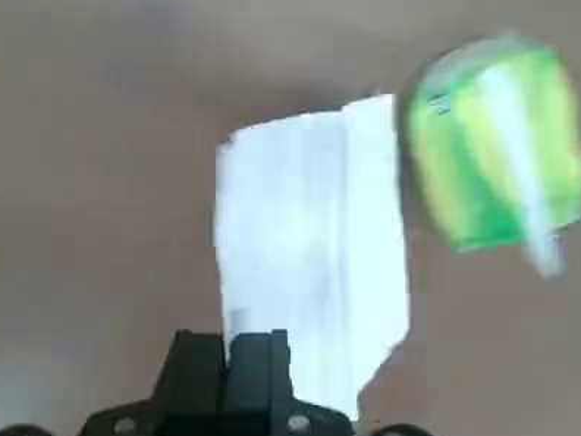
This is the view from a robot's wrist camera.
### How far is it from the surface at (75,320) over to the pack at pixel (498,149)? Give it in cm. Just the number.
36.4

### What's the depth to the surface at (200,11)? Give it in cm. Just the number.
40.2

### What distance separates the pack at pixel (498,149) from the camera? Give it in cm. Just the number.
39.5

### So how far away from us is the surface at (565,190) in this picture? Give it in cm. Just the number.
41.8

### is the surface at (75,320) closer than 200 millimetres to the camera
No

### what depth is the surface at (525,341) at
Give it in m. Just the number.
0.507

